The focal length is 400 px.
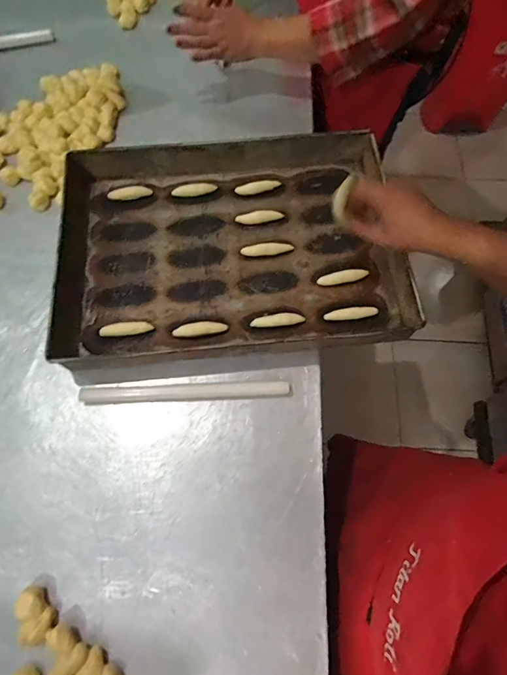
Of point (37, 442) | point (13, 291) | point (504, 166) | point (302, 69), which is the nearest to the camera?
point (37, 442)

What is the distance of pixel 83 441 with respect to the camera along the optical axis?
525mm

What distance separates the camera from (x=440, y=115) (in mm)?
1706

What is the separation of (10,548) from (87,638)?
0.14 m

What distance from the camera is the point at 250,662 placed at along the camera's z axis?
1.445 feet

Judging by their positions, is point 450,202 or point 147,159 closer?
point 147,159

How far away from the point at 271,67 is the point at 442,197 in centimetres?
127.7

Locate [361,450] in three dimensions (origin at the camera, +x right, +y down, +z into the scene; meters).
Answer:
(0.202, 0.212, 0.742)

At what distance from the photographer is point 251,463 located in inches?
20.50

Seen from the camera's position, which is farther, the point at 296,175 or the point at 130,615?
the point at 296,175

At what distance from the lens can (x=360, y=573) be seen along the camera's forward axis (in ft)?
1.54

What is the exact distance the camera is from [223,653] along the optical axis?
0.44m

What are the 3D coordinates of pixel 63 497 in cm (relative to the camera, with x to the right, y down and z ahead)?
(-23.8, 20.1, 49.6)

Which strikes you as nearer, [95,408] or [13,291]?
[95,408]

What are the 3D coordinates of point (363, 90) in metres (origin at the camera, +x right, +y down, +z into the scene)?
(0.232, -0.520, 0.834)

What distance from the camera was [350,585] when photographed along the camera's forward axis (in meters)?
0.48

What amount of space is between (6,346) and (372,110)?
84.8 cm

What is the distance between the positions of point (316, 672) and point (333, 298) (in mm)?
459

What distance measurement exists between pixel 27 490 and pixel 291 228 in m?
0.53

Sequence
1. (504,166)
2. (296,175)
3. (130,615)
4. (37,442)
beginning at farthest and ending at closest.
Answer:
(504,166)
(296,175)
(37,442)
(130,615)

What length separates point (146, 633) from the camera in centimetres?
45.1

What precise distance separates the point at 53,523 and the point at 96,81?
73.1 centimetres

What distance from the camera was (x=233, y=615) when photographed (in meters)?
0.46
